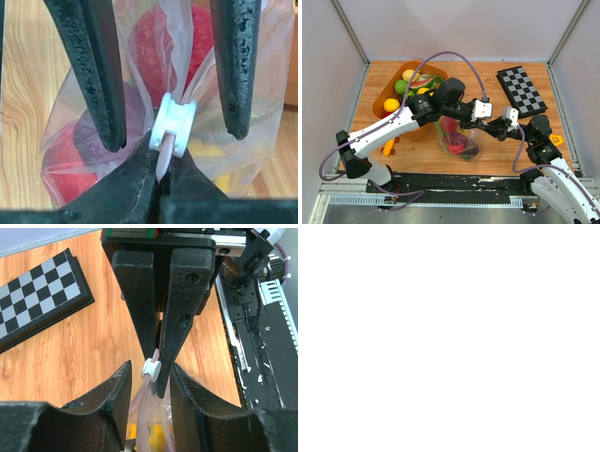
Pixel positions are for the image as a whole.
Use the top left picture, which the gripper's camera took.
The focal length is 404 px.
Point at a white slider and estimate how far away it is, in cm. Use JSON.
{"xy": [173, 122], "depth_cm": 12.1}
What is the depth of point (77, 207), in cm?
8.0
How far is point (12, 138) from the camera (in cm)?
43.0
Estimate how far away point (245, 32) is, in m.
0.089
